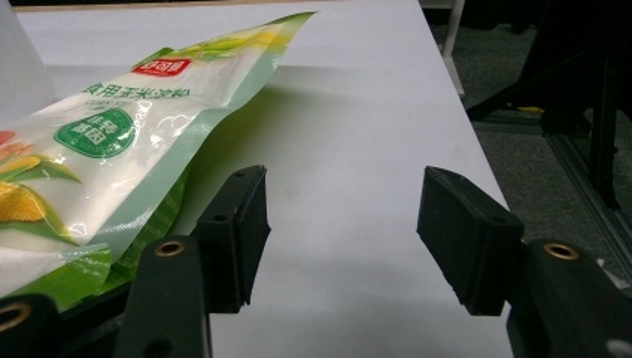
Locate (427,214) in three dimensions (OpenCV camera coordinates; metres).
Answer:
(0.034, 0.010, 0.098)

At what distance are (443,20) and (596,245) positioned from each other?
1.283 metres

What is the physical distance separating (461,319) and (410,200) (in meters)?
0.057

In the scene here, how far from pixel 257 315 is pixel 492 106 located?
3.700ft

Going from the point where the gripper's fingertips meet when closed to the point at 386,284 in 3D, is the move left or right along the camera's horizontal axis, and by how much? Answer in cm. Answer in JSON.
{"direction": "right", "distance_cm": 2.0}

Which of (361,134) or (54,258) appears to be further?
(361,134)

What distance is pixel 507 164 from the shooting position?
981 millimetres

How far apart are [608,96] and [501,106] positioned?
269mm

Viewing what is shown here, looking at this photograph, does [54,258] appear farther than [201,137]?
No

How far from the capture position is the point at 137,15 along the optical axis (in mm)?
352

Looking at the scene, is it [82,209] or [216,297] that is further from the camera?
[82,209]

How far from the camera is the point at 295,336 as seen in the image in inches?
4.58

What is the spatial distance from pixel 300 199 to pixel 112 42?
272 mm

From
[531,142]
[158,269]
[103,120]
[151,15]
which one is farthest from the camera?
[531,142]

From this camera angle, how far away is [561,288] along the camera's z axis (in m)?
0.058

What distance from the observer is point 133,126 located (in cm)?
12.1

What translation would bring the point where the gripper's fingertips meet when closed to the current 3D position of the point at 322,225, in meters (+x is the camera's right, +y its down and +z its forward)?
(-0.005, 0.013, 0.037)

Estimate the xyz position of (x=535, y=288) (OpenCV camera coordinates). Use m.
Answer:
(0.043, 0.021, 0.063)

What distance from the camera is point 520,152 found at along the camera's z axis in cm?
101.2

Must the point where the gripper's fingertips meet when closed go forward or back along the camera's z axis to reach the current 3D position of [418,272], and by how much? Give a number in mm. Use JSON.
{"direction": "forward", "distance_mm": 19}

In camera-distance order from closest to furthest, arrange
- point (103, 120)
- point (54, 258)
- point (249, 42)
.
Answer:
point (54, 258) < point (103, 120) < point (249, 42)

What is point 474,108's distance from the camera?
1091mm

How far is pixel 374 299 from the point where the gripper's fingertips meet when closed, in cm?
4.2

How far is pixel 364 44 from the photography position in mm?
280

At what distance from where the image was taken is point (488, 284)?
76 millimetres

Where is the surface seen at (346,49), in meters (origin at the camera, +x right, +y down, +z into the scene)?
(0.027, -0.110, 0.273)

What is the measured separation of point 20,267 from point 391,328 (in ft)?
0.378
